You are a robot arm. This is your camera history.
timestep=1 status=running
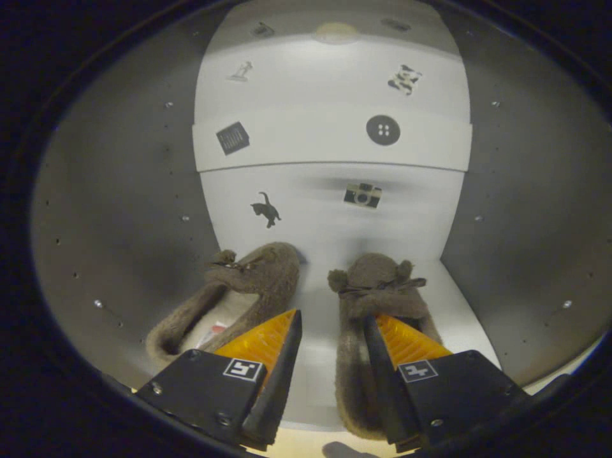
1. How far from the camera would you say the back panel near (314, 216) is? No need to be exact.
0.27 m
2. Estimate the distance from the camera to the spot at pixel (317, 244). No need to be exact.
0.29 m
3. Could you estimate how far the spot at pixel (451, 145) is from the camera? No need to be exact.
0.19 m
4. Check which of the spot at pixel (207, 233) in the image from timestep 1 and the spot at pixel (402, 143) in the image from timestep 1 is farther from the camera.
the spot at pixel (207, 233) in the image from timestep 1
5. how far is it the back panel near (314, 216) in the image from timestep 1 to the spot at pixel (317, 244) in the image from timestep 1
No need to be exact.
0.05 m
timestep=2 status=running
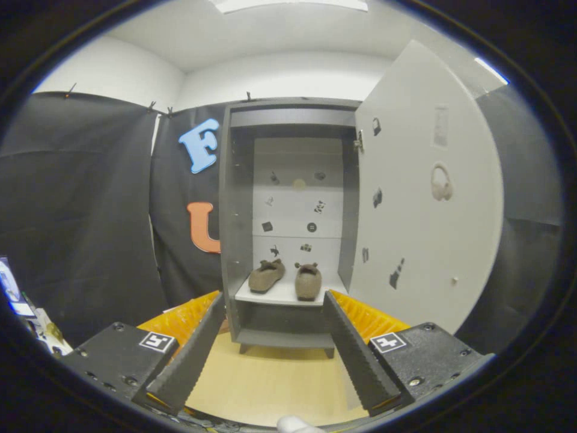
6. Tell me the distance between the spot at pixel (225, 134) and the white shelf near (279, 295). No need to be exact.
0.57 m
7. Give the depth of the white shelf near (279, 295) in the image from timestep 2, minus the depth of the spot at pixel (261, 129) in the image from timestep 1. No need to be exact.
0.34 m
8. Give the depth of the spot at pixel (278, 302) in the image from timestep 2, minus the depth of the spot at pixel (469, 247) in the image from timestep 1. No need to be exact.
0.32 m
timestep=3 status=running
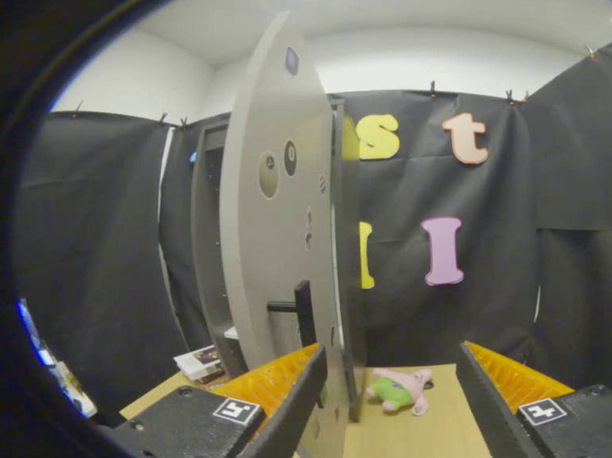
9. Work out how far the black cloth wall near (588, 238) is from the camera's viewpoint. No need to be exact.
0.47 m
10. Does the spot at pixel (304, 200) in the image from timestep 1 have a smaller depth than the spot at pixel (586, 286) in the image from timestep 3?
yes
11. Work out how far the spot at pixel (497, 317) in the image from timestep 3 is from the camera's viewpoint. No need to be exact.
0.81 m
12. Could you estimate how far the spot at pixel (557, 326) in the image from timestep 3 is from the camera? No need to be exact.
0.57 m
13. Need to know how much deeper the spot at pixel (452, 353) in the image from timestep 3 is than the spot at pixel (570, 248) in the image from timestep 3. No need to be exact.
0.32 m
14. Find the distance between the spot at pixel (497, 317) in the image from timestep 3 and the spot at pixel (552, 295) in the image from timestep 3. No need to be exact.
0.27 m
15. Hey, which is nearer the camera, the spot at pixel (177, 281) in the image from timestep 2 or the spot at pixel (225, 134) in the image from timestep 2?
the spot at pixel (225, 134) in the image from timestep 2
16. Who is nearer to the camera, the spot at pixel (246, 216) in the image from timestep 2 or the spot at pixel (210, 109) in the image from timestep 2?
the spot at pixel (246, 216) in the image from timestep 2
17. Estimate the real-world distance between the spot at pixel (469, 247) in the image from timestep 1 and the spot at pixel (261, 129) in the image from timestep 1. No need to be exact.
0.31 m
